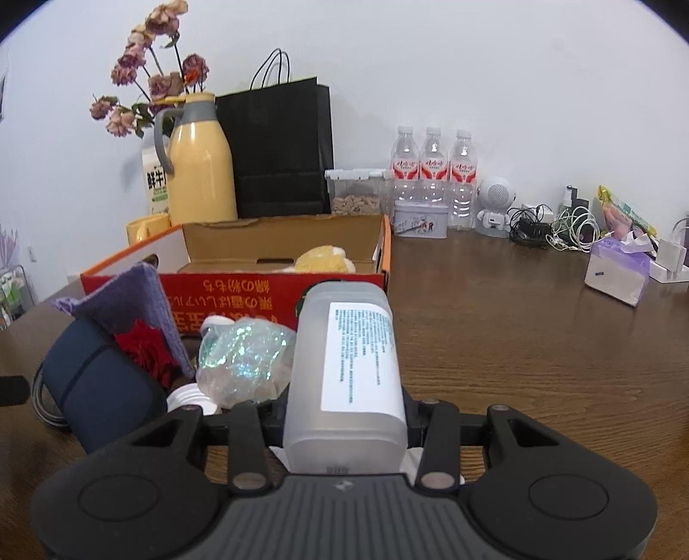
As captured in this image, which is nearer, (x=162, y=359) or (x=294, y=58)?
(x=162, y=359)

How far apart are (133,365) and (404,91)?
72.5 centimetres

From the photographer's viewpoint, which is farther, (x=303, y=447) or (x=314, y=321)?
(x=314, y=321)

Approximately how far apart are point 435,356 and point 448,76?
654 mm

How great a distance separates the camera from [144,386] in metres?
0.16

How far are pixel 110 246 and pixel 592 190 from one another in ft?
4.97

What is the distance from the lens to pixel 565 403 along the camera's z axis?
0.639ft

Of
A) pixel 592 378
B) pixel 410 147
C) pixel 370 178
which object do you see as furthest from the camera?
pixel 410 147

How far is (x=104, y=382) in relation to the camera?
161 millimetres

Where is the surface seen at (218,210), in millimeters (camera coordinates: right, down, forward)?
(-243, -194, 564)

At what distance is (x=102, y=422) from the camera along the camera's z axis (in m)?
0.14

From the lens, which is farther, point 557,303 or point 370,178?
point 370,178

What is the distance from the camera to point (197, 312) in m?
0.26

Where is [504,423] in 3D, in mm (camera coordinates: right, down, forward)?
(45, 32, 78)

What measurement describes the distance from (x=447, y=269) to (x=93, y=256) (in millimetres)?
1255

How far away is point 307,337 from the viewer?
0.12 meters

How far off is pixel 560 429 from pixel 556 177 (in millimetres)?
690

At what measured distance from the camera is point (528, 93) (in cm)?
52.5

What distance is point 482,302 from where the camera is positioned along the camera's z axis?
350 millimetres

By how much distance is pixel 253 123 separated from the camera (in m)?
0.59

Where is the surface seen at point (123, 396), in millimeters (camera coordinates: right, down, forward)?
(-135, 52, 156)

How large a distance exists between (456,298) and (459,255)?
0.18m

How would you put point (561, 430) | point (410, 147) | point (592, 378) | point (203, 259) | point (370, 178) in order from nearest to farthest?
point (561, 430) < point (592, 378) < point (203, 259) < point (370, 178) < point (410, 147)
